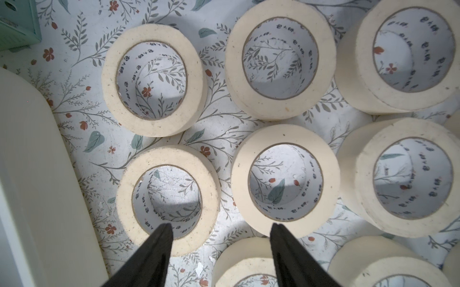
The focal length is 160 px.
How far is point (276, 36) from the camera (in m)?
0.202
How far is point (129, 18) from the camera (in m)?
0.214
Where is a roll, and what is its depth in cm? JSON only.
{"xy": [280, 53], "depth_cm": 20.7}
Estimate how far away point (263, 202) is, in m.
0.214
